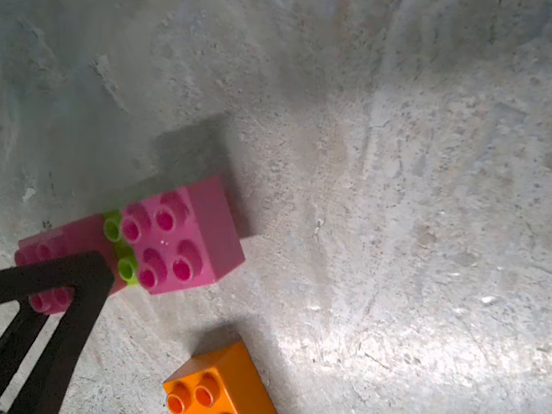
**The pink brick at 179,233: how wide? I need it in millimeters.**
Probably around 38 millimeters.

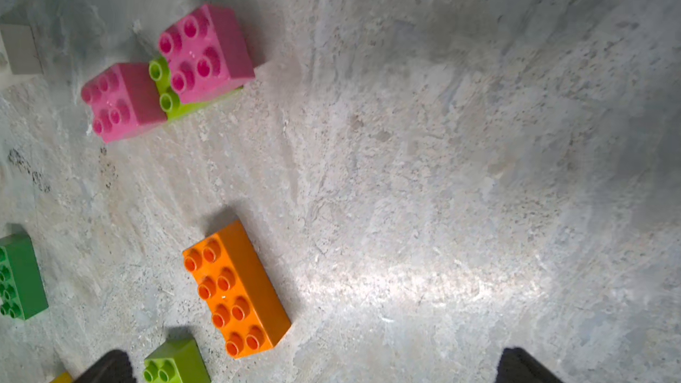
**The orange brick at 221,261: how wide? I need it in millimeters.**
Probably around 36 millimeters.

